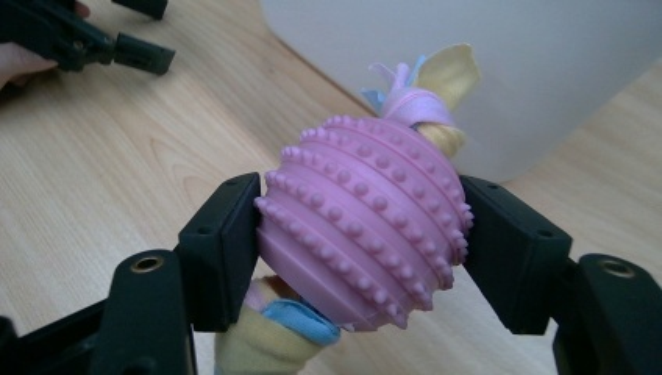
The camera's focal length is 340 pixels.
Is the spot at (575, 122) at a shallower depth than the spot at (242, 135)? Return a boolean.

true

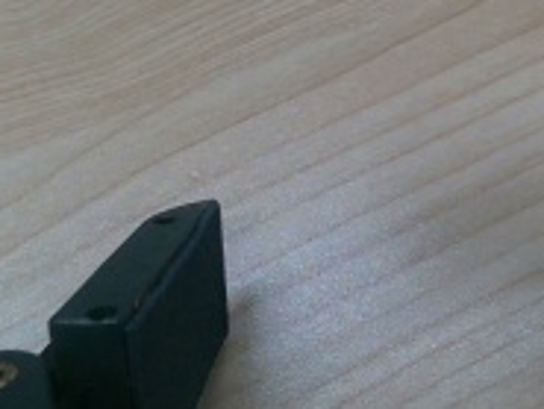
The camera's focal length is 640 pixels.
Is the spot at (36, 172) at a shallower depth than the spot at (172, 286)? Return a boolean.

false

